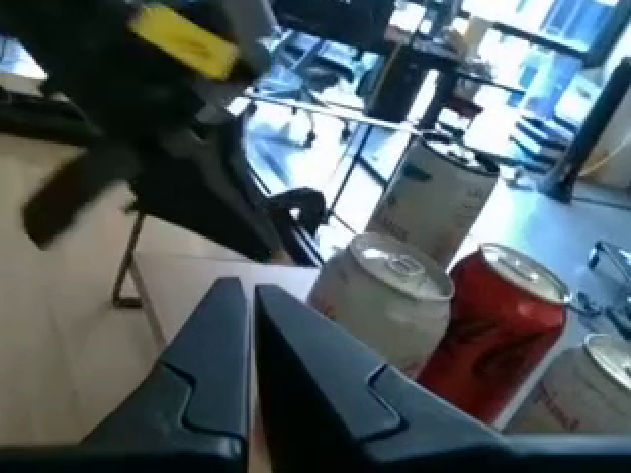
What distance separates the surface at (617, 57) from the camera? Maybe 511.1 cm.
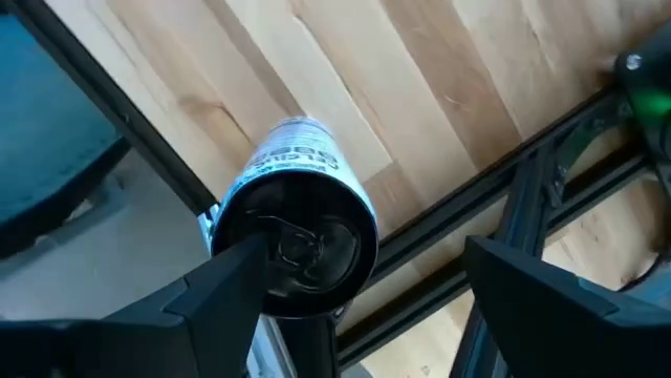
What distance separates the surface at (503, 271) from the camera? Maybe 8.4 cm.
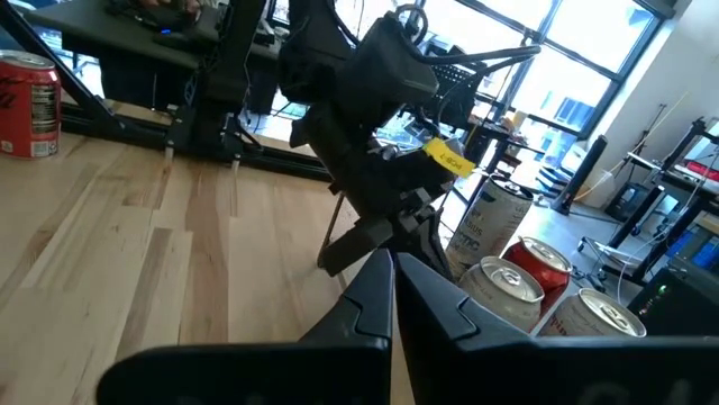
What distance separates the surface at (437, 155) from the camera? Maybe 28.9 cm.
